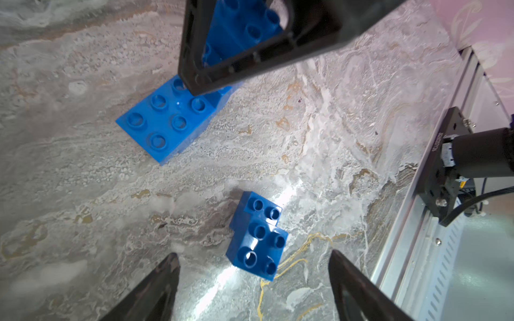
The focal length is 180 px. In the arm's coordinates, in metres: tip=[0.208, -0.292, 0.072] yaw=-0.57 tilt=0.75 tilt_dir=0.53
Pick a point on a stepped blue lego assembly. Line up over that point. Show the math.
Stepped blue lego assembly: pixel (257, 243)
Where the gripper would land: (240, 246)
Error right in the picture ≈ 0.012 m
Error up in the picture ≈ 0.000 m
Picture right, in the arm's axes = (cos(yaw), sin(yaw)) = (cos(-0.57), sin(-0.57)) = (0.842, -0.540)
Picture up, in the arm's axes = (-sin(yaw), cos(yaw)) = (0.540, 0.842)
Move = error right × picture right + error up × picture up = 0.012 × (0.842, -0.540) + 0.000 × (0.540, 0.842) = (0.010, -0.006) m
Goal = tip + move = (0.208, -0.292) + (0.010, -0.006) = (0.218, -0.298) m
Distance to move = √(0.010² + (-0.006)²) = 0.012 m
Lined up before moving (within 0.02 m)? 0.012 < 0.02, so yes
